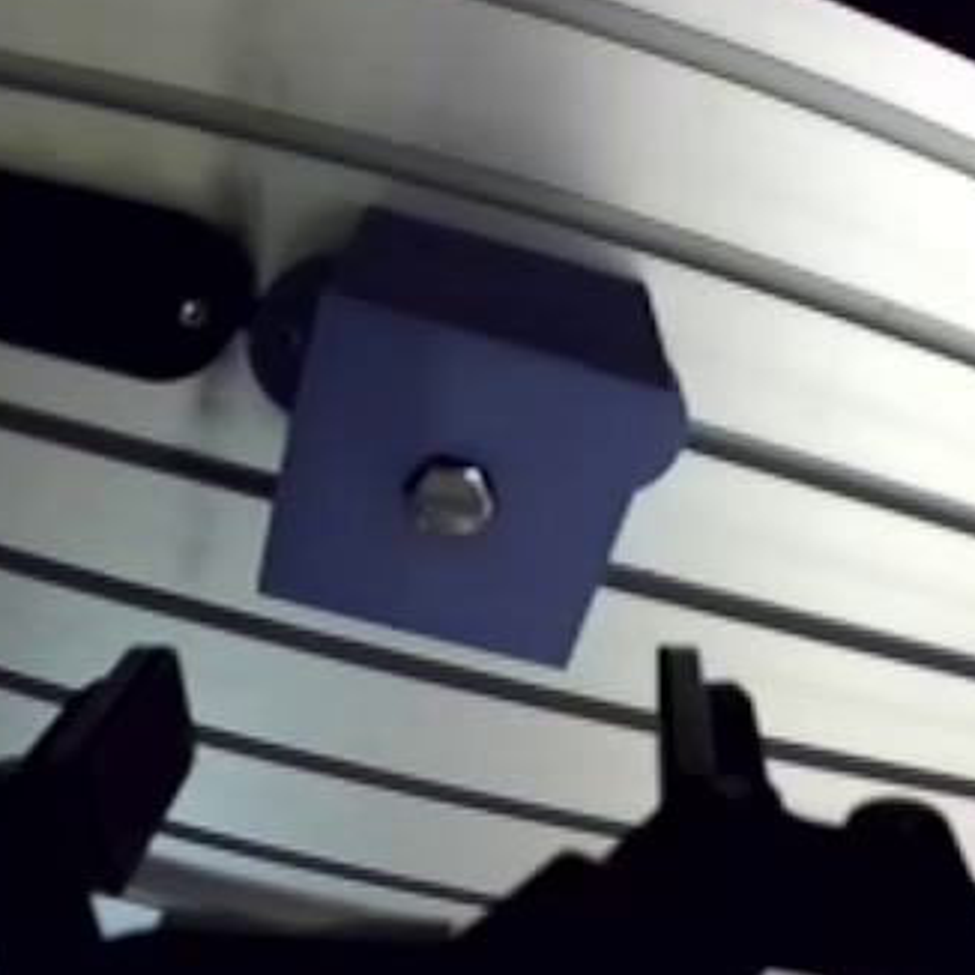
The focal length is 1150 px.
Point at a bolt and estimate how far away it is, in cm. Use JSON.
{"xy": [453, 500], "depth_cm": 24.2}
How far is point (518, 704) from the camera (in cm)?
36.3
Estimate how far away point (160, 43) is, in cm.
24.9
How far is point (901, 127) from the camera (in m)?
0.28
